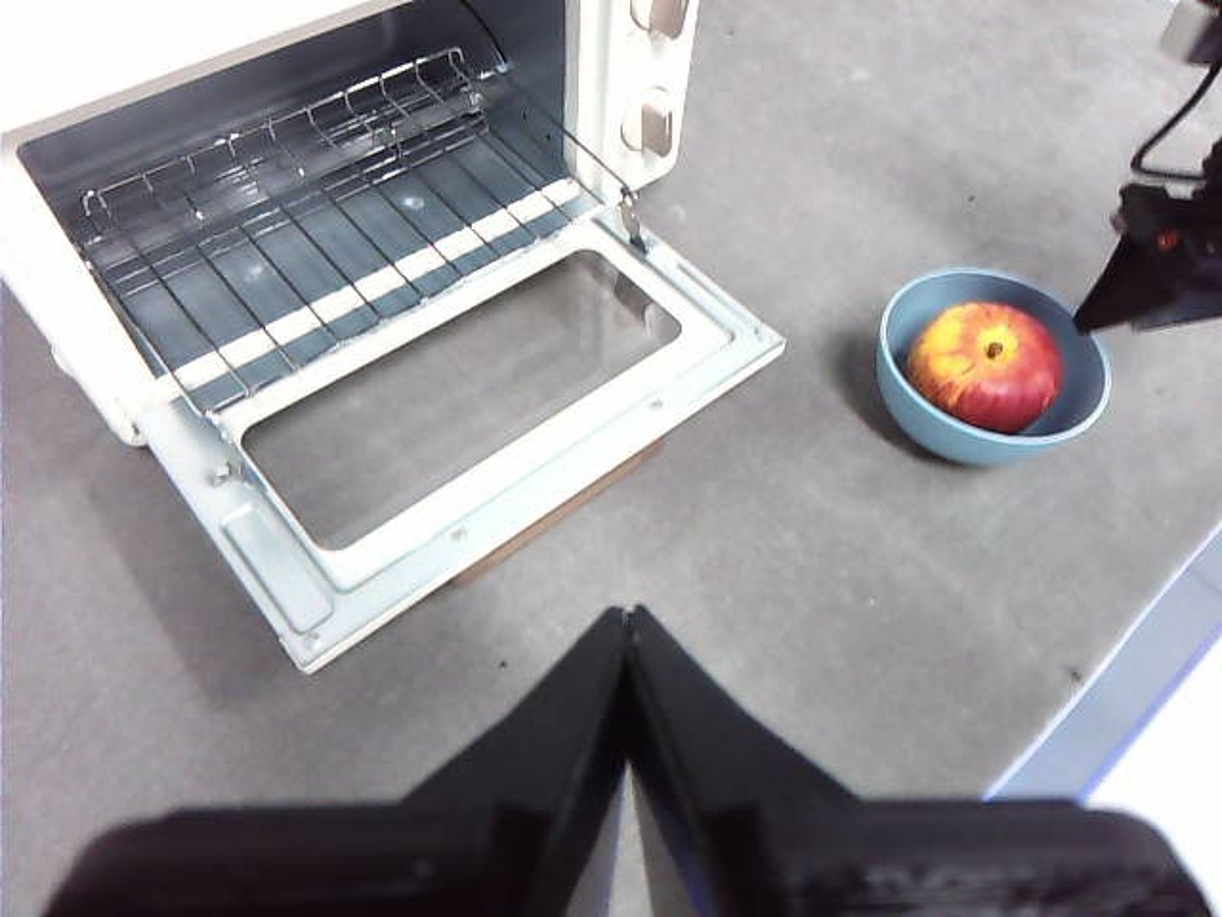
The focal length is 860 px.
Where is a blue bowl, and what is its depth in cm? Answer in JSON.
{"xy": [913, 306], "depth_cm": 48.7}
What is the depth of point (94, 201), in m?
0.499
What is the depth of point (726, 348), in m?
0.469
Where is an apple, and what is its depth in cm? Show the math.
Pixel: (986, 363)
Endpoints: (926, 326), (1050, 401)
Size in pixels = √((1050 − 926)² + (401 − 326)²) = 145 px
Physical size ≈ 7.4 cm
Distance from the camera = focal length × physical size ÷ size in pixels = 860 × 7.4 ÷ 145 = 43.9 cm
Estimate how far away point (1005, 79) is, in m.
0.686
